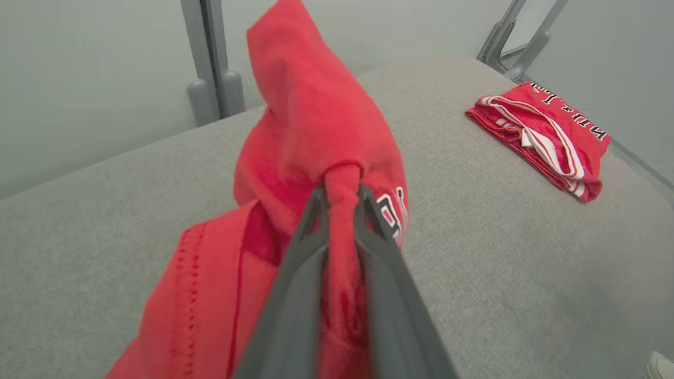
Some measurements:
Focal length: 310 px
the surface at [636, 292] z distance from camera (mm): 325
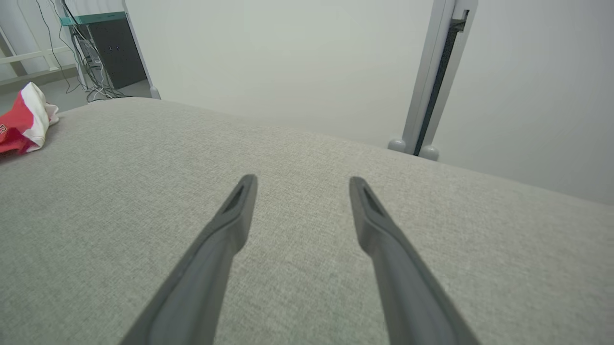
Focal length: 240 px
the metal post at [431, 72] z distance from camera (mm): 451
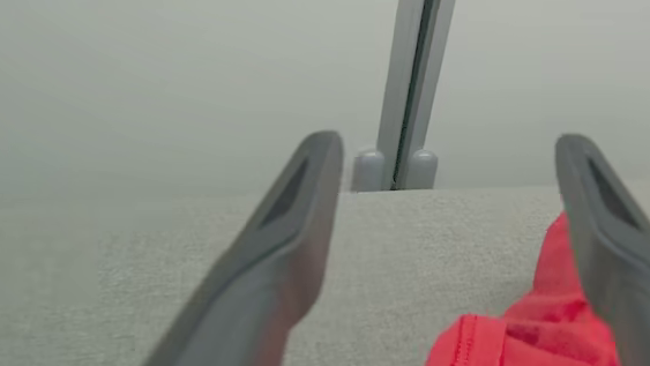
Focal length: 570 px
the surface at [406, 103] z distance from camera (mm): 701
